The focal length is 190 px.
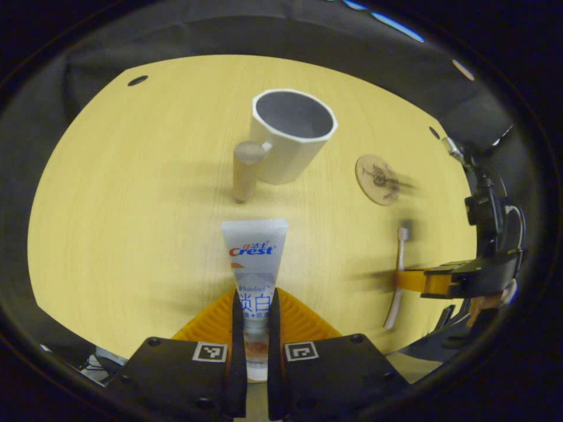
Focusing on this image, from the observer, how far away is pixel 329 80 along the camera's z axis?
0.352 m

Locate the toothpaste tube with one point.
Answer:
(254, 276)

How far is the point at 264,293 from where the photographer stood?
11.9cm

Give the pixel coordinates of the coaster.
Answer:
(377, 179)

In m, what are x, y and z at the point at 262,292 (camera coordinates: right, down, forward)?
(-0.012, 0.065, 0.119)

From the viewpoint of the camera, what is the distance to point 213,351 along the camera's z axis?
0.188 feet

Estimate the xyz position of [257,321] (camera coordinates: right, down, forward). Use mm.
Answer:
(-14, 89, 110)

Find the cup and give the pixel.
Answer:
(291, 138)

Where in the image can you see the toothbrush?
(401,252)

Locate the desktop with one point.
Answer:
(126,234)

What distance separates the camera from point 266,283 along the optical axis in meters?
0.120

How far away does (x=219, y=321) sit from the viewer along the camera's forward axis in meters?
0.091

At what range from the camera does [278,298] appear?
127mm

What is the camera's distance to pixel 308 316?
104mm

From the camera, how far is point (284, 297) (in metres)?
0.131
